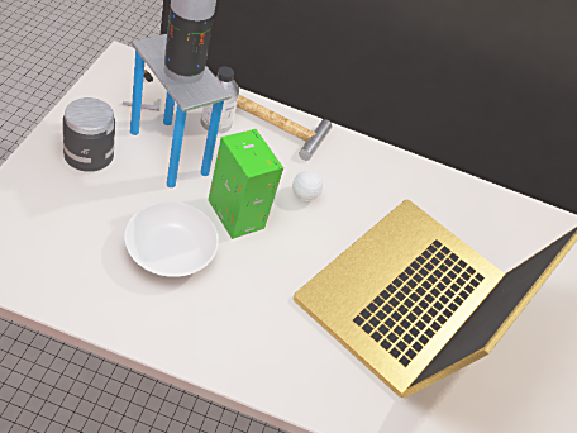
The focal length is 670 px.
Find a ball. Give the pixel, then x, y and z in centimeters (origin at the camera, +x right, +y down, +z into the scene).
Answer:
(308, 185), at (3.6, -5.6, 121.7)

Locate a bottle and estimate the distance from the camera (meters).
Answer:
(190,23), 0.996 meters

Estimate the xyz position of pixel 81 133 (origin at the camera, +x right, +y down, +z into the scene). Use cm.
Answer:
(-34.5, -13.8, 111.3)

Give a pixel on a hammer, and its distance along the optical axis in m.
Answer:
(289, 125), 1.348 m

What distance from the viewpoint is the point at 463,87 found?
160.9 centimetres

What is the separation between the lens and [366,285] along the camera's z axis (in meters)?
1.15

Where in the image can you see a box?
(244, 182)

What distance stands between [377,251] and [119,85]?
61.4cm

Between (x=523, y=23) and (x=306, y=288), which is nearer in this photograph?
(x=306, y=288)

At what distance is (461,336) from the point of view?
105.6 cm

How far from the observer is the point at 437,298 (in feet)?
3.83

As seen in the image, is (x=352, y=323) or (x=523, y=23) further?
(x=523, y=23)

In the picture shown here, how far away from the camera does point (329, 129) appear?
54.12 inches

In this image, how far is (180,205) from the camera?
1146 millimetres

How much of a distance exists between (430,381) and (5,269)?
2.157 ft

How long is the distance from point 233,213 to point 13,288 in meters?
0.36

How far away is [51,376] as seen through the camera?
170.7 centimetres

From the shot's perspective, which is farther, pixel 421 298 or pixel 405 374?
pixel 421 298

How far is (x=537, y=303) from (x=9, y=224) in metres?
0.92

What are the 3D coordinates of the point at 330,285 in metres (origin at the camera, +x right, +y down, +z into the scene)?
(0.071, 0.115, 1.134)

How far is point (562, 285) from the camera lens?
1.27 metres
